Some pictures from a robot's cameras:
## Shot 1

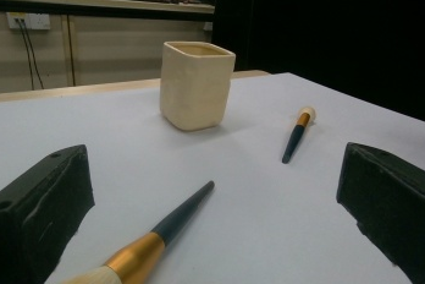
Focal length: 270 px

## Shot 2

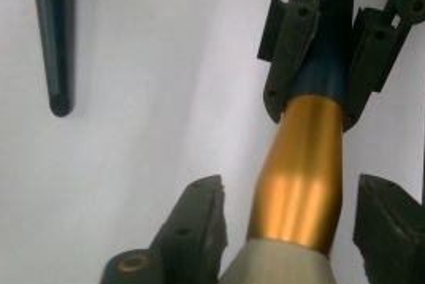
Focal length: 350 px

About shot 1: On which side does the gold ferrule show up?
left
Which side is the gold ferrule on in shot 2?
right
